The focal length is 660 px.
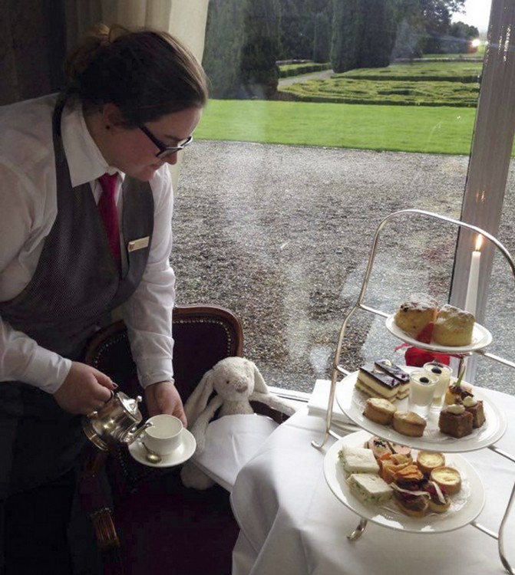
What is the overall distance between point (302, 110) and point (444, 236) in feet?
1.81

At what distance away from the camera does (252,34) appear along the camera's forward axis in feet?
6.14

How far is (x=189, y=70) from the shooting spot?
123 cm

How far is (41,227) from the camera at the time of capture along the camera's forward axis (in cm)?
130

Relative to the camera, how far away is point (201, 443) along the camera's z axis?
1706 millimetres

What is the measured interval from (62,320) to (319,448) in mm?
623

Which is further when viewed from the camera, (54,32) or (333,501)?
(54,32)

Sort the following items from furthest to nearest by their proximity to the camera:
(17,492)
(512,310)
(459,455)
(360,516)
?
(512,310) → (17,492) → (459,455) → (360,516)

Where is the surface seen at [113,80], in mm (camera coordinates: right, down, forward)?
(-269, -389, 1228)

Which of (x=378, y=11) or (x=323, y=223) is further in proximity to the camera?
(x=323, y=223)

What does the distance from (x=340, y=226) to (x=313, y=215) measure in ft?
0.30

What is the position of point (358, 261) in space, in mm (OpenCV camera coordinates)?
(312, -80, 2033)

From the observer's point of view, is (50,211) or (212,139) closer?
(50,211)

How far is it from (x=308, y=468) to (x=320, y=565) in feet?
0.78

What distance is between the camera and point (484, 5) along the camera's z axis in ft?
5.30

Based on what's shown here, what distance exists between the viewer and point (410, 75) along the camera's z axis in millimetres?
1768

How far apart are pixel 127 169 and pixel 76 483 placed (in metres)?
0.81

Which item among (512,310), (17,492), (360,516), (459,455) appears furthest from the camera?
(512,310)

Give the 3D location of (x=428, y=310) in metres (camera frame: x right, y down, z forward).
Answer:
(0.30, 0.04, 1.13)

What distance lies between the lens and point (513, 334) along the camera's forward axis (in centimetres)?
188

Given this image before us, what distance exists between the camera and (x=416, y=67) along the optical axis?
1.75m

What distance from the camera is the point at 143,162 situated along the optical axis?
1.30m

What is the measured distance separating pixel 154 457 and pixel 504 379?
44.4 inches
